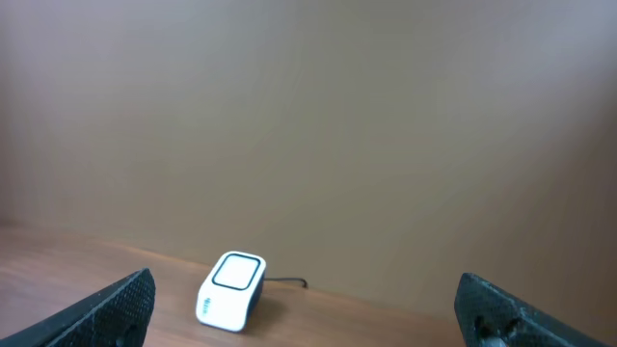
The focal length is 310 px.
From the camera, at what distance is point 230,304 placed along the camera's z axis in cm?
50.7

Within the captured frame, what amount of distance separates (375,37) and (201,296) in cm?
55.2

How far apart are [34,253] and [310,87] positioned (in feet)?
2.32

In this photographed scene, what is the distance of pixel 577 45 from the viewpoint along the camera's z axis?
512mm

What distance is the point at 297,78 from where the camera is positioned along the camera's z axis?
620mm

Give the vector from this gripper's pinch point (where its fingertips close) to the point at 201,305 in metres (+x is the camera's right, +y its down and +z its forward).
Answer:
(-0.174, 0.187, 0.424)

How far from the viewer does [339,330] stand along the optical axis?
1.803ft

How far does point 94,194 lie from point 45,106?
24.9 cm

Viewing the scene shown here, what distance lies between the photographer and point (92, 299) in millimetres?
73

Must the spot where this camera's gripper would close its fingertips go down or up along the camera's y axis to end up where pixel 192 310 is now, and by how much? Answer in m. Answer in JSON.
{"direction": "down", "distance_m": 0.213}

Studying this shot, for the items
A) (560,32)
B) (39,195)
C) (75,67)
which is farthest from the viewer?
(39,195)

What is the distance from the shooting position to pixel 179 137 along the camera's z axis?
69.7 centimetres

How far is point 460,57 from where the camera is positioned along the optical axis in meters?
0.55

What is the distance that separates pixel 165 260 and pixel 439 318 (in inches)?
23.86

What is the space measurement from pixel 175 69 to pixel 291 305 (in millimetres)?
549

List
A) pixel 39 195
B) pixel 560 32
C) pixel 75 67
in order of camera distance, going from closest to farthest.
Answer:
pixel 560 32 < pixel 75 67 < pixel 39 195

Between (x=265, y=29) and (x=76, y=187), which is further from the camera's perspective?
(x=76, y=187)

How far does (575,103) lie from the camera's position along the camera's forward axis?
522 mm

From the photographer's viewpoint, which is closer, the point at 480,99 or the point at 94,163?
the point at 480,99

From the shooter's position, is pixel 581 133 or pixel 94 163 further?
pixel 94 163

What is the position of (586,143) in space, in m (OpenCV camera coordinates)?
(0.478, -0.050, 0.526)

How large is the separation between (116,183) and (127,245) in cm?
15.6

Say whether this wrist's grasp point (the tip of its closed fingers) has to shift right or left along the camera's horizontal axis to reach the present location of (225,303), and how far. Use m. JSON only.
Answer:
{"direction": "left", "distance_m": 0.131}

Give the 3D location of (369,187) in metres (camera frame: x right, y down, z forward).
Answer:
(0.126, 0.030, 0.618)

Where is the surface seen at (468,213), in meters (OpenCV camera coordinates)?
(0.305, 0.077, 0.584)

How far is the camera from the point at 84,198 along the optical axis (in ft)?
2.56

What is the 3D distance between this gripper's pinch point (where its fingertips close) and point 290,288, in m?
0.61
